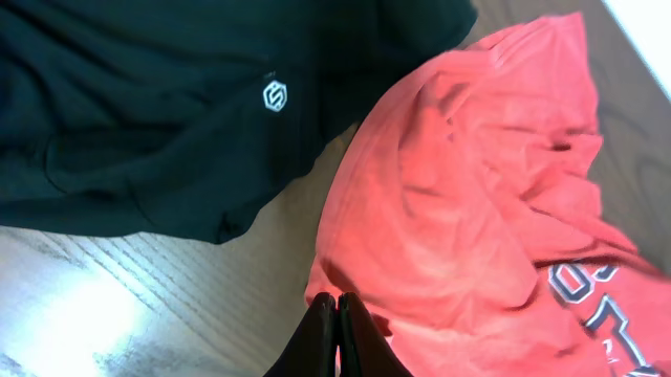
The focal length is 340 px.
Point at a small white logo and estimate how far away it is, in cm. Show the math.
Pixel: (276, 94)
Endpoints: (275, 81), (275, 111)
Size in pixels = 111 - 81 = 30 px
Real size ≈ 2.1 cm
Distance = focal length × real size / size in pixels = 340 × 2.1 / 30 = 23.8 cm
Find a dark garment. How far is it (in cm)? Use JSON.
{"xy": [178, 100], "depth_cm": 22.8}
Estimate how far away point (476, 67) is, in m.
0.312
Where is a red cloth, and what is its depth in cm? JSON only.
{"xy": [469, 186], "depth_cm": 29.9}
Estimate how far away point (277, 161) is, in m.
0.238
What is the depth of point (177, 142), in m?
0.220
